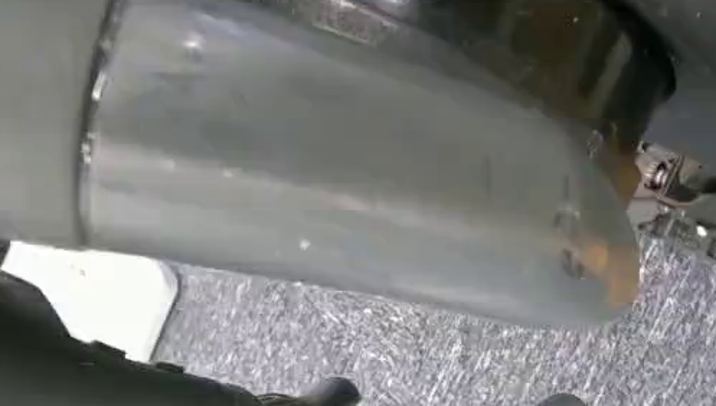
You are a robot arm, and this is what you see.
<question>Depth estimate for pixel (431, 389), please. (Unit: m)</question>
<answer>0.727 meters.</answer>
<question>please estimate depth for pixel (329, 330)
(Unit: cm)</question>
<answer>84.6 centimeters.</answer>
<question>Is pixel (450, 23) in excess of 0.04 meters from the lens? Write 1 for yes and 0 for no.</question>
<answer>1</answer>
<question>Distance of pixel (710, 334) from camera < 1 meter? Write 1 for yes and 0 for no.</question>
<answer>1</answer>
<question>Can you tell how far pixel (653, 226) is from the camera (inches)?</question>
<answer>22.8 inches.</answer>
